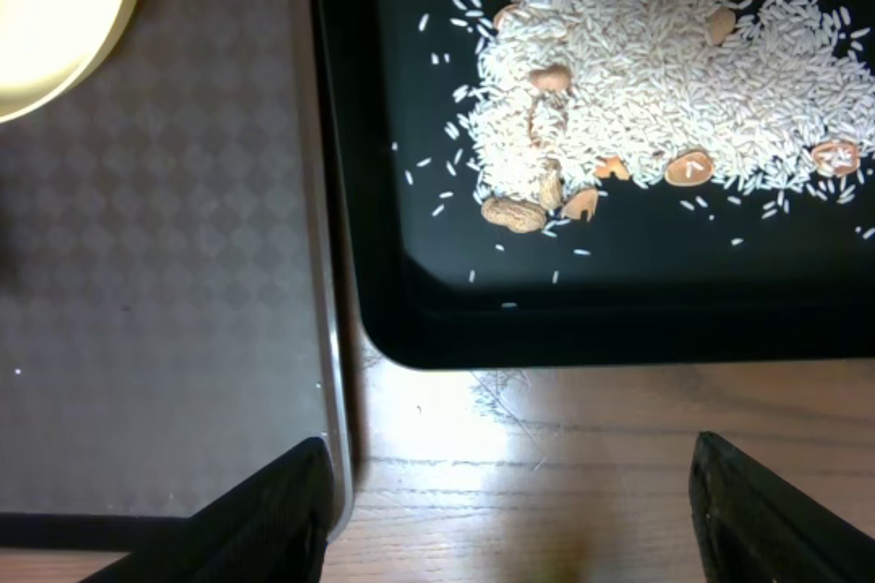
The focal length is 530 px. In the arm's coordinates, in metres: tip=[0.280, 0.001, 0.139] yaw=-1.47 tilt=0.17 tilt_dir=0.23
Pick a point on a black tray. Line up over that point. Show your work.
Black tray: pixel (814, 292)
Where the gripper would land: (509, 282)
Error right in the image ≈ 0.137 m
Error up in the image ≈ -0.003 m
Image right, in the arm's axes = (cos(yaw), sin(yaw)) = (cos(-1.47), sin(-1.47)) = (0.101, -0.995)
Image up, in the arm's axes = (-sin(yaw), cos(yaw)) = (0.995, 0.101)
Move = error right × image right + error up × image up = 0.137 × (0.101, -0.995) + (-0.003) × (0.995, 0.101) = (0.011, -0.137) m
New position = tip + move = (0.280, 0.001) + (0.011, -0.137) = (0.291, -0.136) m
Distance to move = √(0.011² + (-0.137)²) = 0.137 m
Already lined up (within 0.02 m)? 0.137 ≥ 0.02, so no
